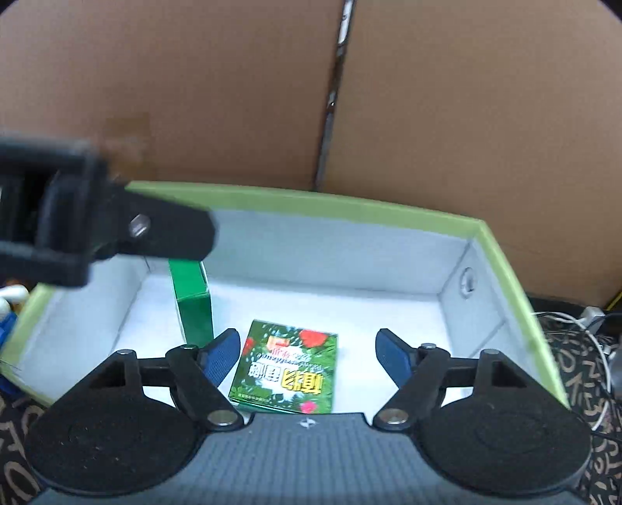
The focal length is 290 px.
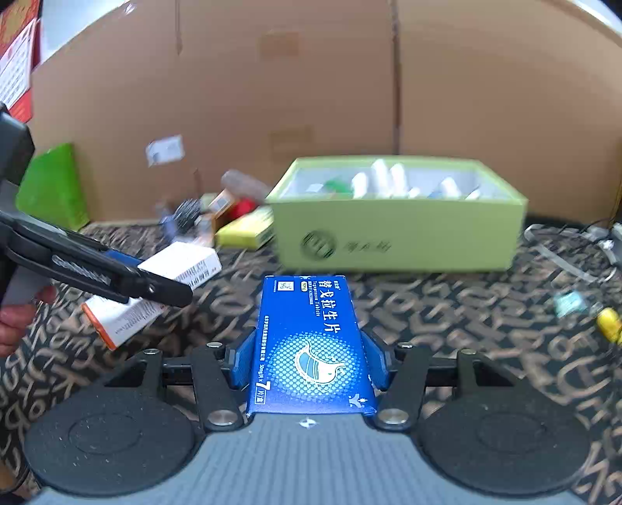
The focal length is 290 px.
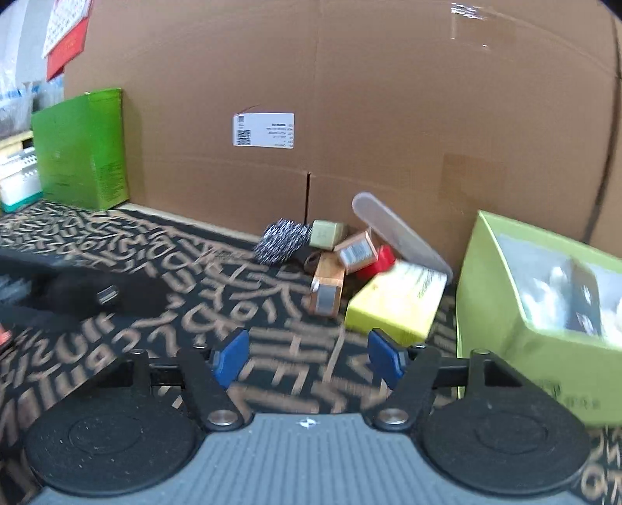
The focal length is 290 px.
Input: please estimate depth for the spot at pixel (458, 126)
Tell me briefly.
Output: Around 22.6cm.
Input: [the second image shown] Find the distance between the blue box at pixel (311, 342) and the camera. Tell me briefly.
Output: The depth is 9.9cm.
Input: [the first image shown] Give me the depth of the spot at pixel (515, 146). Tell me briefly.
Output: Approximately 17.1cm.
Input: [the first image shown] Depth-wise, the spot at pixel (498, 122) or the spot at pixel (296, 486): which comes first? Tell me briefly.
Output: The spot at pixel (296, 486), it seems.
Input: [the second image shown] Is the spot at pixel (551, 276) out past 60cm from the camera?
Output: no
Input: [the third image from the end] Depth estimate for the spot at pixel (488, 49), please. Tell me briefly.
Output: I'd say 12.4cm.
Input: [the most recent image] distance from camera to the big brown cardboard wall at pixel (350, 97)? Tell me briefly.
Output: It's roughly 25.2cm from the lens.
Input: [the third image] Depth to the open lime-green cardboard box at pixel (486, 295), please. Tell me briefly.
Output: I'd estimate 17.7cm.
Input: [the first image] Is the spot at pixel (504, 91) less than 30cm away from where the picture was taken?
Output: yes
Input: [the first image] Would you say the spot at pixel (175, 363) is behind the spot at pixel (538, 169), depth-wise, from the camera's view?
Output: no
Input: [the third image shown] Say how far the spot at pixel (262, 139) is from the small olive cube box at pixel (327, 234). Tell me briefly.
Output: 14.0cm or so.
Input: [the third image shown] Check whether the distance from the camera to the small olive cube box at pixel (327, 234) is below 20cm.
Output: no
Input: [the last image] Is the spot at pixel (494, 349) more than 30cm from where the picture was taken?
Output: no
